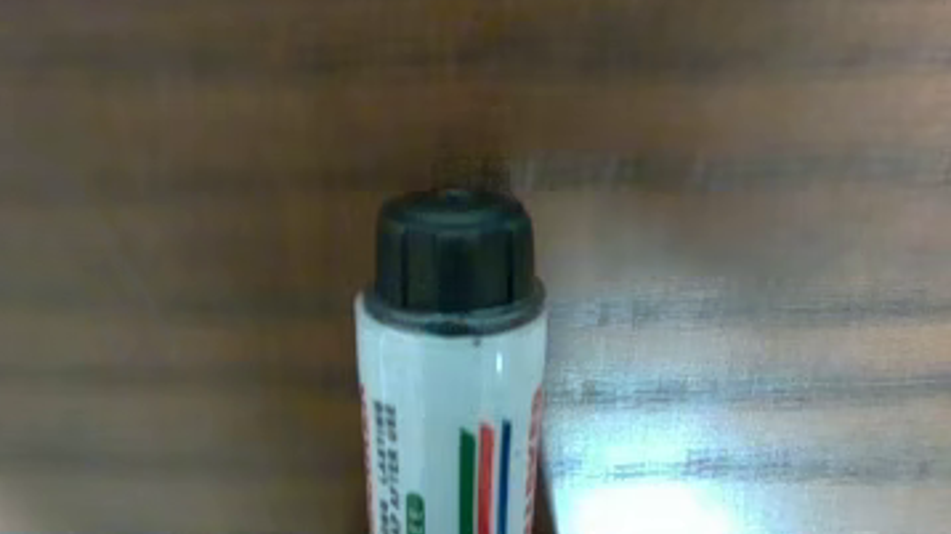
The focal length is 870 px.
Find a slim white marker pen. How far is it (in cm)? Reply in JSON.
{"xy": [452, 304], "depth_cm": 6.8}
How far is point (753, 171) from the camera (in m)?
0.077
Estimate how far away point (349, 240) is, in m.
0.079
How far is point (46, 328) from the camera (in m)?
0.083
